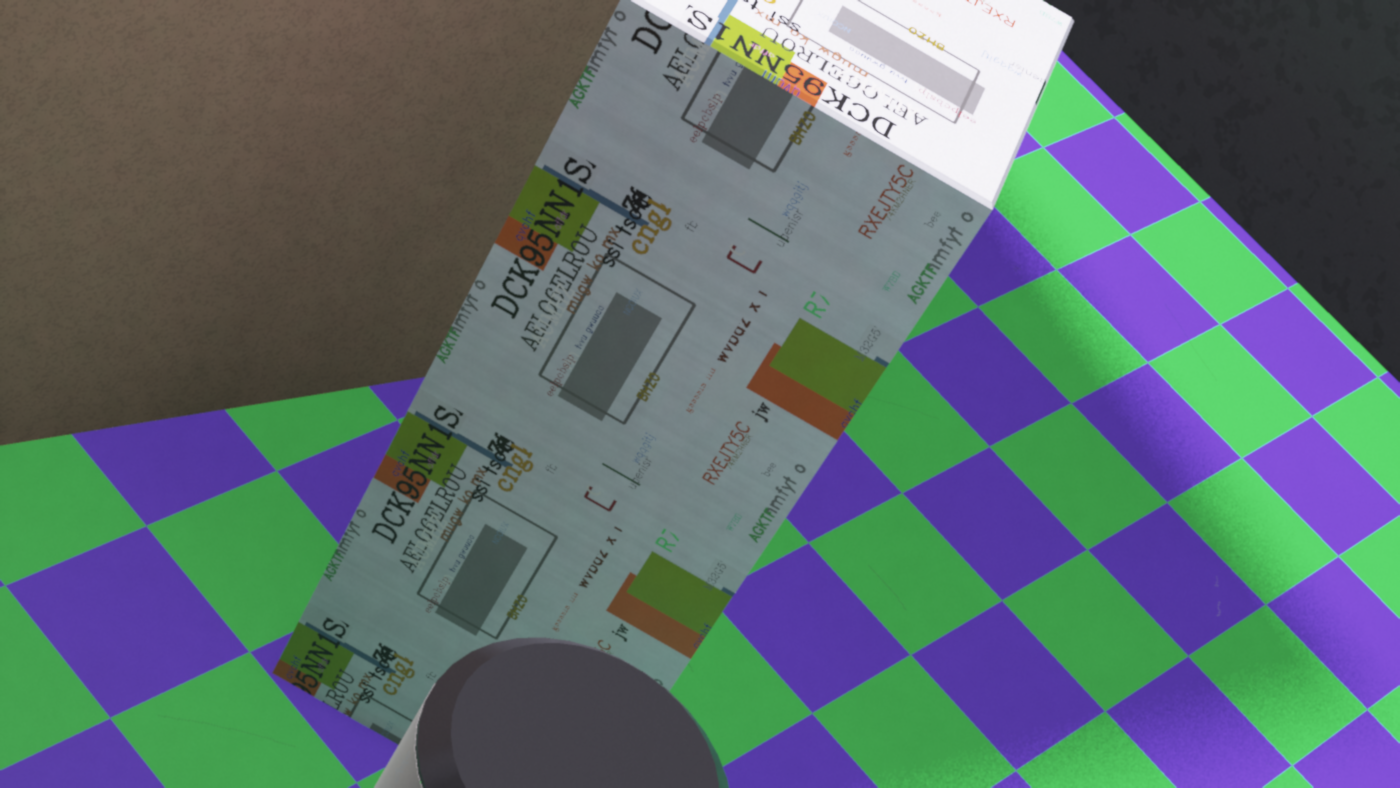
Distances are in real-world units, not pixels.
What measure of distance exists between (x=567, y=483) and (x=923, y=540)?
7.36 inches

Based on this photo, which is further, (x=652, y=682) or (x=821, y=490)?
(x=821, y=490)

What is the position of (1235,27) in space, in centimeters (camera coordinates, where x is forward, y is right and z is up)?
(93.5, 16.7, 11.4)

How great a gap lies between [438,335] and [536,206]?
0.540ft

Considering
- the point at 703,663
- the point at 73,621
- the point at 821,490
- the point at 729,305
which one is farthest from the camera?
the point at 821,490

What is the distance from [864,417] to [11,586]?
235mm

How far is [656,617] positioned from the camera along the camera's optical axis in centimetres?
58.1

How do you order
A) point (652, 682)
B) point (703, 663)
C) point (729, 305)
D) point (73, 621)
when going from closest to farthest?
point (652, 682), point (729, 305), point (73, 621), point (703, 663)

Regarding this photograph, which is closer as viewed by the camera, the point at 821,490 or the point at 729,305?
the point at 729,305

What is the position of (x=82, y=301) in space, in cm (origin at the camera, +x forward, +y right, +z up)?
(61.1, -12.6, 1.9)

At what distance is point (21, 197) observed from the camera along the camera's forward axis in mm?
575

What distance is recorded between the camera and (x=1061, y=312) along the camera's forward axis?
81.9 cm

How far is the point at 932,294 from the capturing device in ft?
1.689

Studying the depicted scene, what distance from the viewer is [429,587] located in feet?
1.953

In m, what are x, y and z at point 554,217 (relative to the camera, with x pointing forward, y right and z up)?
(0.530, -0.026, 0.031)

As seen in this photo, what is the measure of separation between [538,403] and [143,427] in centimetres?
13.5

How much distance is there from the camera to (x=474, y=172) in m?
0.646

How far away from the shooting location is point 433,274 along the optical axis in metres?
0.669

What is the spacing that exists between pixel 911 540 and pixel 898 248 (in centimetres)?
23.1

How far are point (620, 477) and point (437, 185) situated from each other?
10.9cm

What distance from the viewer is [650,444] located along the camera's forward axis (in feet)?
1.820

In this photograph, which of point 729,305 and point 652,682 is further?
point 729,305

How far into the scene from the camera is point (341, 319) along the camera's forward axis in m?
0.665
